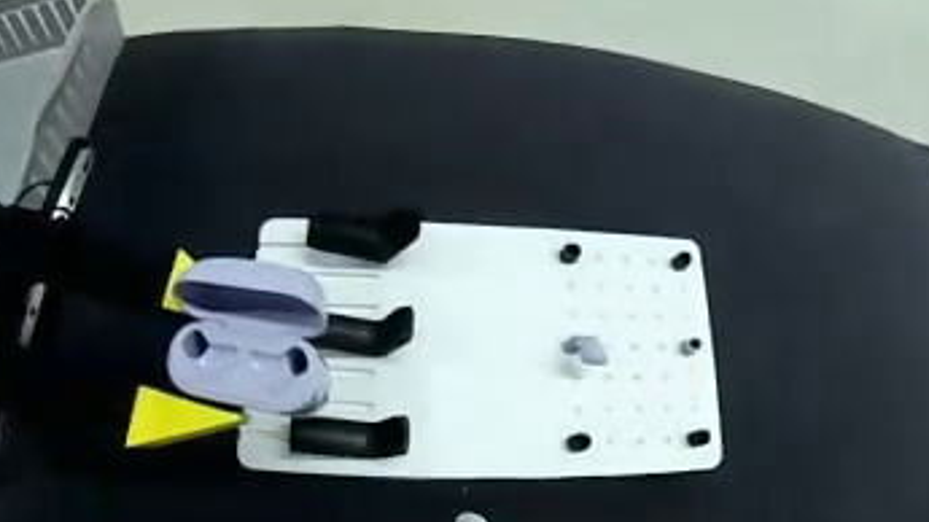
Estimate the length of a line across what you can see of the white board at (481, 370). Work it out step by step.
Actual size ≈ 15.6 cm
Opposite edges: (478, 477), (487, 227)
Size in the image = sqrt((487 - 478)^2 + (477 - 227)^2) = 250 px
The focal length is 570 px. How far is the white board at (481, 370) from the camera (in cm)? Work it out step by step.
Distance from the camera = focal length * actual size / size in the image = 570 * 15.6 / 250 = 35.6 cm
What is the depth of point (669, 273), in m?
0.372
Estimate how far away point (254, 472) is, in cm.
30.4
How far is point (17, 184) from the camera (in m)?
0.256
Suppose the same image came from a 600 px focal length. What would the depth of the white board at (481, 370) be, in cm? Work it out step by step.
Distance from the camera = focal length * actual size / size in the image = 600 * 15.6 / 250 = 37.4 cm
